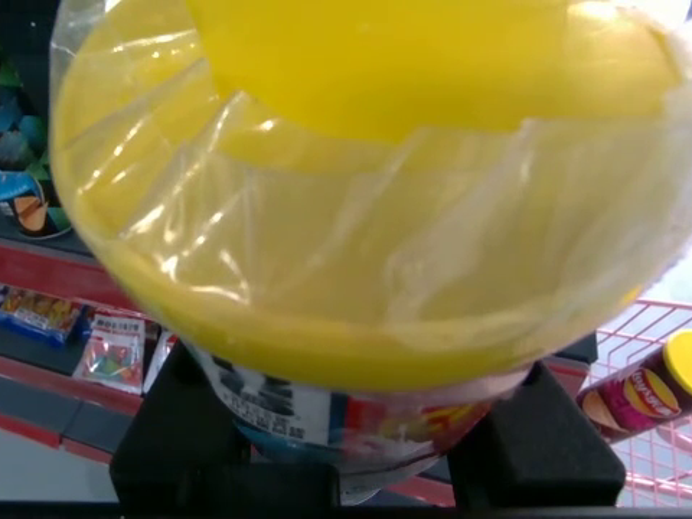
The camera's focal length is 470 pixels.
1. Please determine how far apart the loose can at (668, 378) and the spot at pixel (12, 424) are. Answer in cm.
133.3 cm.
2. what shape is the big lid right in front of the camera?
round
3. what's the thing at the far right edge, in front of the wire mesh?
it's a canister with a dark purplish label, lying at an angle in a pink wire basket.
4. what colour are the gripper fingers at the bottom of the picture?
the gripper fingers are black.
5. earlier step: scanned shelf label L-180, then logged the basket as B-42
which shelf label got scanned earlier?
L-180
